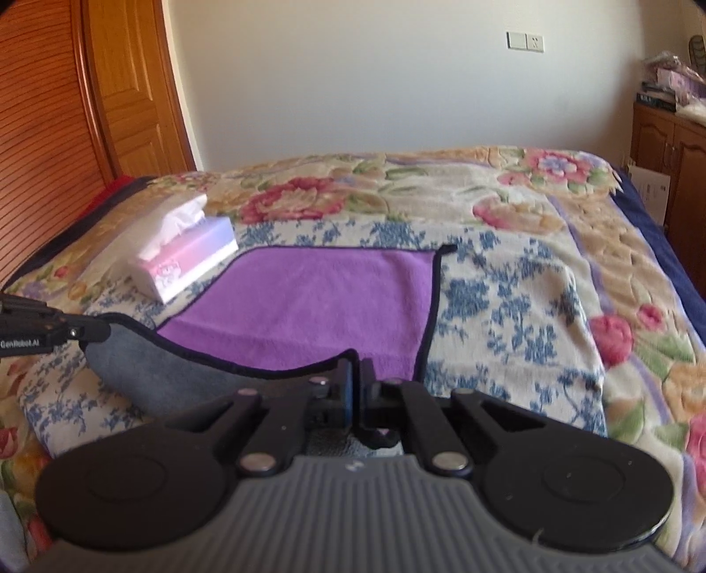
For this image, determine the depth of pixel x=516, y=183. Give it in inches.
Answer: Estimated at 24.4 in.
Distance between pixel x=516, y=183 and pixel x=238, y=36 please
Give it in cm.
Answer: That's roughly 164.0 cm.
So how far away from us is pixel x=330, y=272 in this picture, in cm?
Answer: 38.6 cm from the camera.
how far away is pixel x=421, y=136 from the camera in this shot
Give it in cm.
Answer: Approximately 143.9 cm.
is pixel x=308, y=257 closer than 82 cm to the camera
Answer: Yes.
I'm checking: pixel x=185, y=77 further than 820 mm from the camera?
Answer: Yes.
